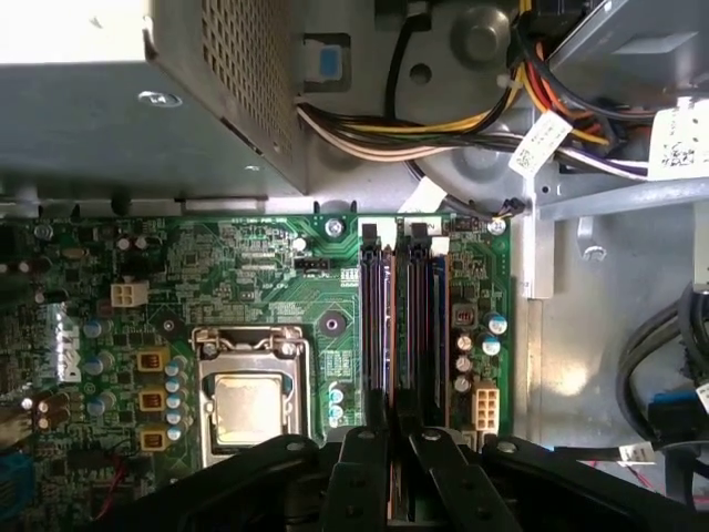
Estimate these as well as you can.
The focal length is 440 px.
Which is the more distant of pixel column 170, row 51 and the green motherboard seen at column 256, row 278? Looks like the green motherboard seen at column 256, row 278.
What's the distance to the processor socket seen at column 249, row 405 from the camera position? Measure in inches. About 7.8 inches from the camera.
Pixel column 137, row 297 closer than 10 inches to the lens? yes
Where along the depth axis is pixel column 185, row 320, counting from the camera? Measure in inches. Around 7.9 inches.
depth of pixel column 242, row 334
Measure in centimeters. 19.8 centimeters.
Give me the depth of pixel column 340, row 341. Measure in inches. It's roughly 7.8 inches from the lens.
